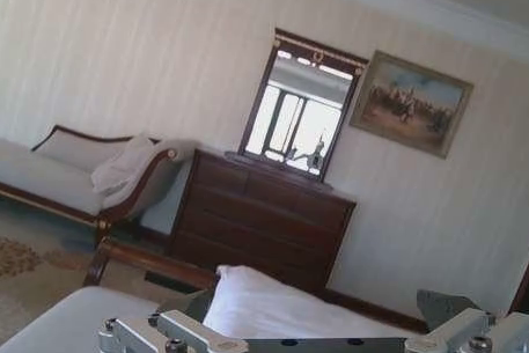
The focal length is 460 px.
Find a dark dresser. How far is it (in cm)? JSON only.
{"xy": [249, 214], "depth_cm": 318.1}
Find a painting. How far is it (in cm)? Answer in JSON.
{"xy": [411, 104], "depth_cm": 353.5}
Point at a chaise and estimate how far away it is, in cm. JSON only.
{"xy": [49, 176], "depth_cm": 297.2}
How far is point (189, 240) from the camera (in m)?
3.208
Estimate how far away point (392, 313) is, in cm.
371.6
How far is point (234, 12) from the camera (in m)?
3.483
